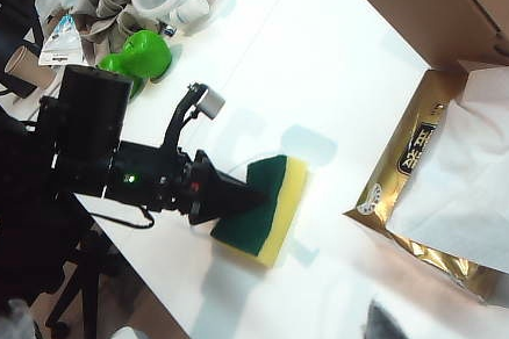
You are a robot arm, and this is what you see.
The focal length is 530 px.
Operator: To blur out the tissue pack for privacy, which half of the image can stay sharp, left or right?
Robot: Left.
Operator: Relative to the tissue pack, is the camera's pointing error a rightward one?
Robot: No.
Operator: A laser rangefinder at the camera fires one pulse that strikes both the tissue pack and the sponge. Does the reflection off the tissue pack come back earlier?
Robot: Yes.
